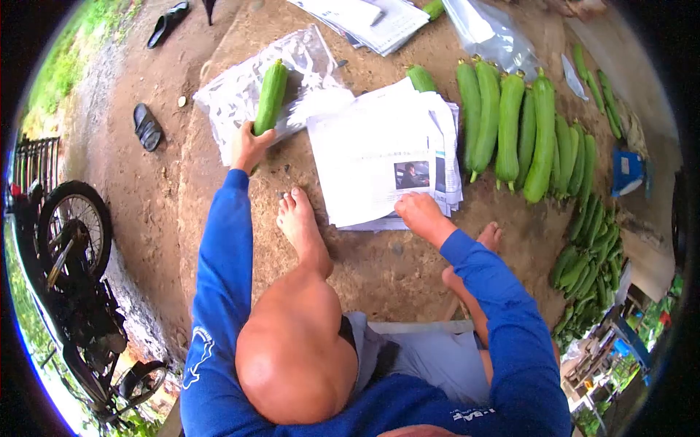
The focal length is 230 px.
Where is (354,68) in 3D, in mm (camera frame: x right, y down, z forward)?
(12, -384, 461)

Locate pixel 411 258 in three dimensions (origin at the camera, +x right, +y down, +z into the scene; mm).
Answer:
(181, 106, 638)

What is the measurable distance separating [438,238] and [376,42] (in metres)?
0.484

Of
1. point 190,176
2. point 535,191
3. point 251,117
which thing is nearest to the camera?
point 535,191

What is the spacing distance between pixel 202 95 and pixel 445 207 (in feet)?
2.485

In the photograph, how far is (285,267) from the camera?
2.150 ft

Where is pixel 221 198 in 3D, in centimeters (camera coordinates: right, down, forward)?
(-23.3, -4.5, 35.9)

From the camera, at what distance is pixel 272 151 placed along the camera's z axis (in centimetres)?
53.2

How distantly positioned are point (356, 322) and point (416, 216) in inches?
9.54

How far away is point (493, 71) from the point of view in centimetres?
37.2

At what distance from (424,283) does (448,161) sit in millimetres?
391

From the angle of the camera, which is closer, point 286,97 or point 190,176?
point 286,97

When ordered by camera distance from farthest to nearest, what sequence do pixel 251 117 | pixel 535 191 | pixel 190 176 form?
pixel 190 176, pixel 251 117, pixel 535 191

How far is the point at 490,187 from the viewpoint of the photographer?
573mm

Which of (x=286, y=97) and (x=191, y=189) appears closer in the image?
(x=286, y=97)

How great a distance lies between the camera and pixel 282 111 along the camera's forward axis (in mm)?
490

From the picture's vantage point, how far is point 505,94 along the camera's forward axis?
360 millimetres

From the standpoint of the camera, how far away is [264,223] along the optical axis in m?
0.603

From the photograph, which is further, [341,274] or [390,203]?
[341,274]

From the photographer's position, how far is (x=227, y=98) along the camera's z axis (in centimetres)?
47.9

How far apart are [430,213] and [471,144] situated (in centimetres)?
22.1

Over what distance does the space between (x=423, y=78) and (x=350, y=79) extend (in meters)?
0.176

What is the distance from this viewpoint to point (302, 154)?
53.7 cm
